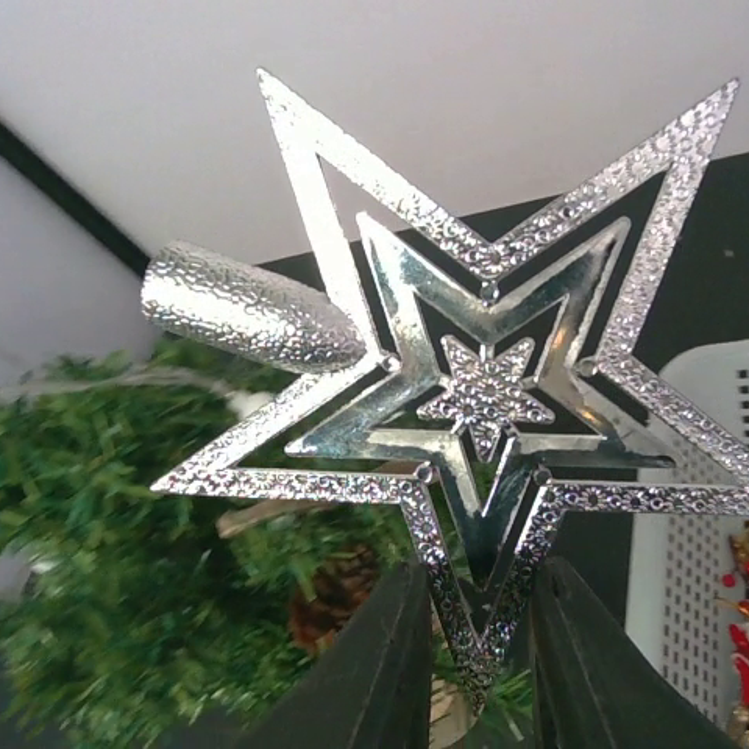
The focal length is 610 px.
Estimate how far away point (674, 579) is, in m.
0.341
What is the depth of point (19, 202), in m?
0.807
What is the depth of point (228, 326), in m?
0.075
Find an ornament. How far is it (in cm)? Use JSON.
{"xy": [395, 375], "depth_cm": 8.3}
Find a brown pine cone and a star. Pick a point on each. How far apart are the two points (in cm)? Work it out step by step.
Brown pine cone: at (342, 584), depth ≈ 24.2 cm
Star: at (486, 398), depth ≈ 8.3 cm
Difference across the image ≈ 9.5 cm
Depth difference = 24.2 - 8.3 = 15.9 cm
Straight-line distance = √(difference across the image² + depth difference²) = √(9.5² + 15.9²) = 18.5 cm
